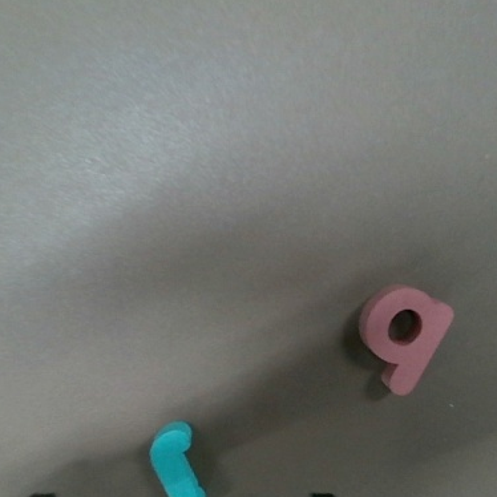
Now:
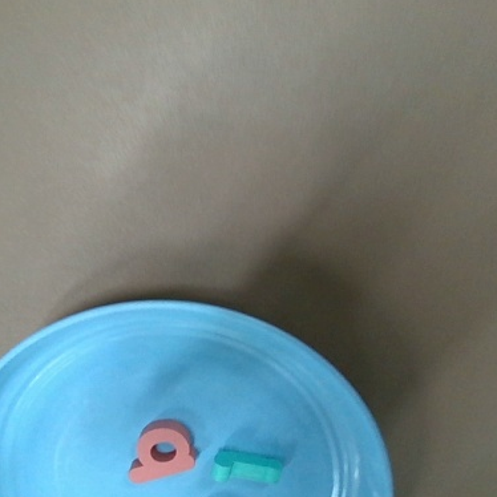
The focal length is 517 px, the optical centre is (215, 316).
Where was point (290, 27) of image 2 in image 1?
out of view
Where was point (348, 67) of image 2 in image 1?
out of view
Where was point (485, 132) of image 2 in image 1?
[24, 407]
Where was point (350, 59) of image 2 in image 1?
out of view
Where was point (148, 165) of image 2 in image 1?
out of view
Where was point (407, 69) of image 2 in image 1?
out of view
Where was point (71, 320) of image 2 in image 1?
out of view
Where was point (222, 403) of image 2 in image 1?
out of view
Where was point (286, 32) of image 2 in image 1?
out of view
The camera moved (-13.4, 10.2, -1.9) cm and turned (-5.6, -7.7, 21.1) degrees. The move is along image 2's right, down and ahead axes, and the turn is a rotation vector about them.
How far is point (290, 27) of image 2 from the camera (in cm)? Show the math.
Match in image 1: out of view, so can't triangulate
Depth ≈ 19.0 cm
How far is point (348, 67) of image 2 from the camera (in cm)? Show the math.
Match in image 1: out of view, so can't triangulate
Depth ≈ 19.4 cm
